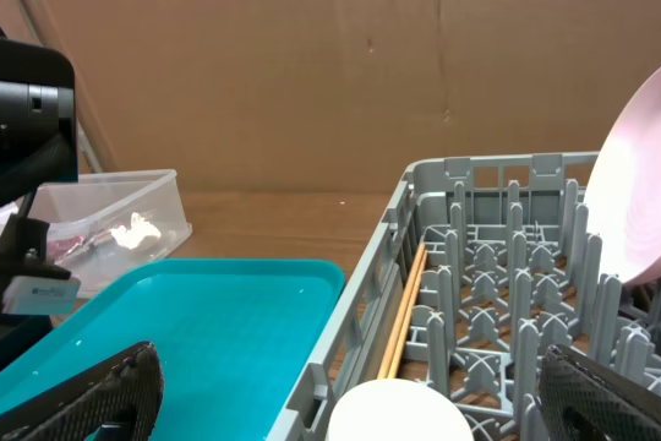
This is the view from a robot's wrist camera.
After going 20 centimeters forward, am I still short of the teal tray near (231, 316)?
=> Yes
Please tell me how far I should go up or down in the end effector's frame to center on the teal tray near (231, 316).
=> Down 19.9 centimeters
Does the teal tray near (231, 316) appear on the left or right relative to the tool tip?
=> Left
